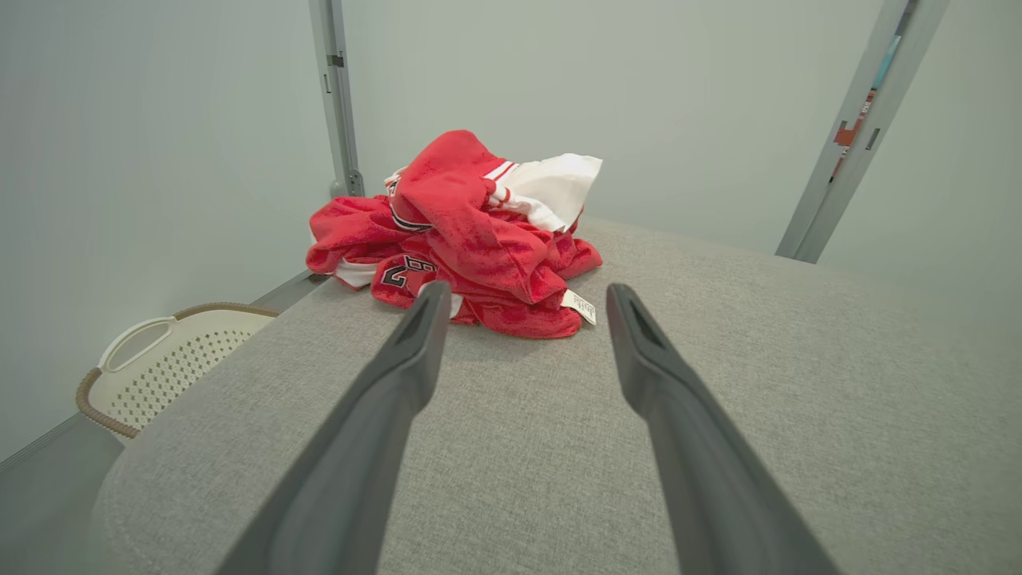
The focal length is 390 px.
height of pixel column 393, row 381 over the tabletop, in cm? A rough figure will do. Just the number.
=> 15
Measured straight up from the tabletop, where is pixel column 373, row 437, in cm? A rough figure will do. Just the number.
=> 15
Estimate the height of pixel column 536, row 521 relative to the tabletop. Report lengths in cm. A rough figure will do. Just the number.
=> 0
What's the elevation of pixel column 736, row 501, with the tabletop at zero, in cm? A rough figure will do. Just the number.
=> 15
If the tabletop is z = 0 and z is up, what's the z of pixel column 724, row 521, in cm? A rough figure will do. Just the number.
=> 15
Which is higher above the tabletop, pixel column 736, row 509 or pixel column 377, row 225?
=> pixel column 736, row 509
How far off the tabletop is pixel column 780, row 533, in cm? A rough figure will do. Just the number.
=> 15
